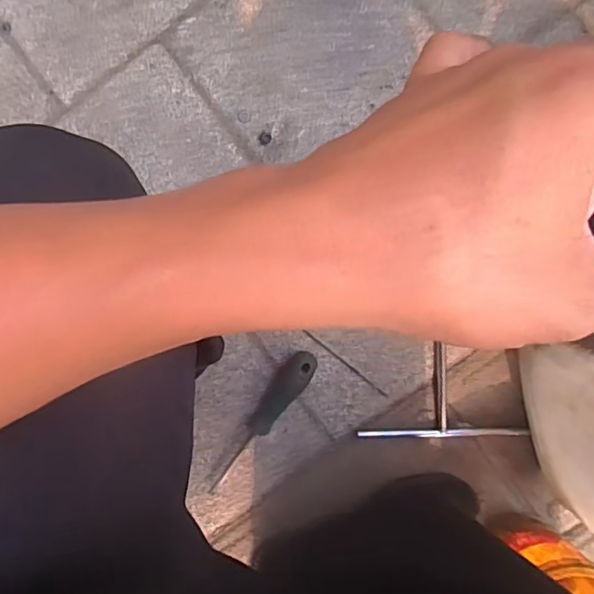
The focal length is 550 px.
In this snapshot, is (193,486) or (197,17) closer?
(197,17)

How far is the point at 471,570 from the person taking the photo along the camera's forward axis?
1.750 ft

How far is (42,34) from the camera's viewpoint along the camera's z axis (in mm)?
569

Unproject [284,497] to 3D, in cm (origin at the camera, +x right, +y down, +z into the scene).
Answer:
(-2.0, 23.7, 69.3)

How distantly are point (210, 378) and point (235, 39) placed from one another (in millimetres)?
388

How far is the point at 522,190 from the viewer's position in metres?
0.151

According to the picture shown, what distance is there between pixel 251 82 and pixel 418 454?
1.554 ft

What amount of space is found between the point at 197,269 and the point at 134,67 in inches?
20.61

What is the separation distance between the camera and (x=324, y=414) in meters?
0.678

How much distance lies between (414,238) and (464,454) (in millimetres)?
605

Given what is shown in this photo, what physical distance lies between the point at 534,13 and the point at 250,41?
1.018 feet

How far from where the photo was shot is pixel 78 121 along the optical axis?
589mm

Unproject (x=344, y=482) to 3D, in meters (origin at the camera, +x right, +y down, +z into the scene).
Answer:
(0.051, 0.218, 0.694)

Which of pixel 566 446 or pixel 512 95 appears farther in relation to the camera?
pixel 566 446

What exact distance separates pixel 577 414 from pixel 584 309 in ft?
1.366

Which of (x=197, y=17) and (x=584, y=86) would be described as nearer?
(x=584, y=86)

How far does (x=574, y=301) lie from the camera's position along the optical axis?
0.551ft

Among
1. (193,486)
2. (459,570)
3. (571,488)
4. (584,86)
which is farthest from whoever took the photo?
(193,486)

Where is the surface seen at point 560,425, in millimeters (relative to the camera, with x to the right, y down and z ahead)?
(249, 120, 577)

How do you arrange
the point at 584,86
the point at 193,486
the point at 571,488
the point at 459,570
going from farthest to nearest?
the point at 193,486 > the point at 571,488 > the point at 459,570 > the point at 584,86

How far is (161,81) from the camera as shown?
0.589 metres

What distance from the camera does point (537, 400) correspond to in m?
0.630

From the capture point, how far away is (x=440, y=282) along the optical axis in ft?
0.505
